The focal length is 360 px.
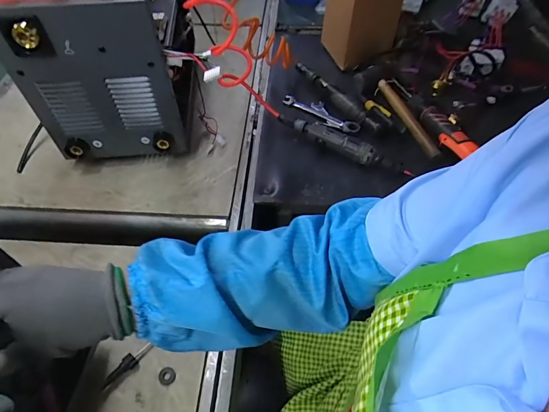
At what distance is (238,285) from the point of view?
0.34m

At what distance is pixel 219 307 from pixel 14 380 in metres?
0.31

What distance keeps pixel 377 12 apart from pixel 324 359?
0.79 metres

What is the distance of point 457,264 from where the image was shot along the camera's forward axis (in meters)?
0.25

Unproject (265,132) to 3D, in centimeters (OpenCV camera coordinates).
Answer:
(-1.9, -16.2, 79.8)

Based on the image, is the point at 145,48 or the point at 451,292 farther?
the point at 145,48

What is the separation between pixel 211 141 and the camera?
77.3 cm

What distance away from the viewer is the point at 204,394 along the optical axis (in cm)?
48.5

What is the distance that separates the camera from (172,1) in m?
0.75

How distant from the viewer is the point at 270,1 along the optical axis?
1186 mm

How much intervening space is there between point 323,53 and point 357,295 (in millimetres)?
782

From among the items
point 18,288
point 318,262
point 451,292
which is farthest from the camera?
point 318,262

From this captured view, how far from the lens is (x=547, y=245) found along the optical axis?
0.21m

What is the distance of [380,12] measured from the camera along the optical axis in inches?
34.32

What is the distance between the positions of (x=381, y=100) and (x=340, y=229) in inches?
21.48

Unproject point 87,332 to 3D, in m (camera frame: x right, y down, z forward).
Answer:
(-0.158, 0.106, 0.305)

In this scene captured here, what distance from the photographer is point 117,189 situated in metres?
0.69

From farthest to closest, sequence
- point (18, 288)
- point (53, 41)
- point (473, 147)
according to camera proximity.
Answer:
point (473, 147) > point (53, 41) > point (18, 288)

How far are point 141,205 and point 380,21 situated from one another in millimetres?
737

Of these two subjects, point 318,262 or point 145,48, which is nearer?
point 318,262

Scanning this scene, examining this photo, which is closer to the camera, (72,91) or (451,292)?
(451,292)

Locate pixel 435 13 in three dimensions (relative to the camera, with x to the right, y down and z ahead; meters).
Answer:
(0.445, -0.532, 0.997)

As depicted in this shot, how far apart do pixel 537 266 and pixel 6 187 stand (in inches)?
33.84
